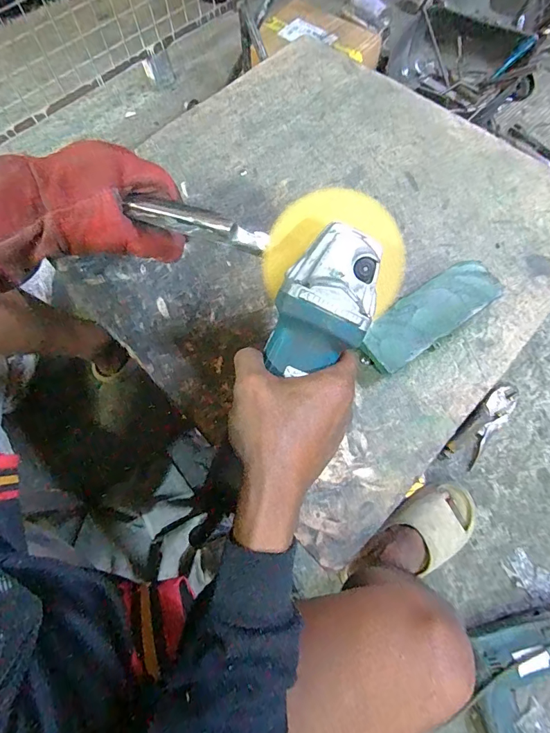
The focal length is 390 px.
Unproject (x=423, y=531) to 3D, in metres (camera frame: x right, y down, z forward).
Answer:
(0.265, 0.293, 0.712)

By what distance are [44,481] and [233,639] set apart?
0.757 m

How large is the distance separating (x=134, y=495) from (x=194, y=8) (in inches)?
59.22

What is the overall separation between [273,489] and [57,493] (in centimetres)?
74.9

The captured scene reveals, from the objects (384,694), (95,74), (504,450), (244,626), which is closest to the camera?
(244,626)

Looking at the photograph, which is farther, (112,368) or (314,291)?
(112,368)

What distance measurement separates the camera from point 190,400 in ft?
1.475

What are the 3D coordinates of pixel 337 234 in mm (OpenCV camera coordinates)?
(47, -100, 290)

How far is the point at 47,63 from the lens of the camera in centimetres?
104.6

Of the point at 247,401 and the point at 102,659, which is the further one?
the point at 102,659

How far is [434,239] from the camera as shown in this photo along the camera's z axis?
51.3 cm

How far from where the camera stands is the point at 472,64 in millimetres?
1202

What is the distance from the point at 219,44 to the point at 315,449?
170.9 cm

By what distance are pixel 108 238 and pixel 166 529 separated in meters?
0.612

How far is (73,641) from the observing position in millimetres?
352

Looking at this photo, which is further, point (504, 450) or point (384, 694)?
point (504, 450)

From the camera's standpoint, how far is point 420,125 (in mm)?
583

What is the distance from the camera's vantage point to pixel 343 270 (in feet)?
0.935

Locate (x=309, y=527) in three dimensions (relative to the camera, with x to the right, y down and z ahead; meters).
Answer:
(0.035, 0.163, 0.406)

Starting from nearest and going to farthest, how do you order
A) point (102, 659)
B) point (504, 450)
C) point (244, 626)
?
point (244, 626) → point (102, 659) → point (504, 450)

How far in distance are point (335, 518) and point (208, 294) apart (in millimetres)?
302

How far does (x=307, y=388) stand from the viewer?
10.55 inches

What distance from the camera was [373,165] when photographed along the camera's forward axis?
564mm
